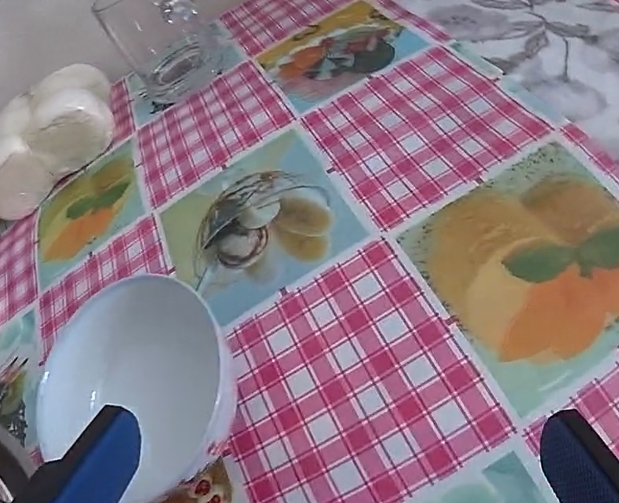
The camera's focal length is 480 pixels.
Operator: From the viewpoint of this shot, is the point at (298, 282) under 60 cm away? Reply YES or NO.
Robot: YES.
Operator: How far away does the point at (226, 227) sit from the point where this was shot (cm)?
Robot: 30.2 cm or so.
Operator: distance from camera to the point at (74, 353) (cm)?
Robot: Roughly 23.1 cm.
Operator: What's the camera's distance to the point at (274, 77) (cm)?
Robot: Estimated at 37.9 cm.
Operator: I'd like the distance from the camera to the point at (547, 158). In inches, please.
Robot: Maybe 9.7 in.
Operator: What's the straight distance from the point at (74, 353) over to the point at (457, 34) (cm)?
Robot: Best guess: 34.1 cm.
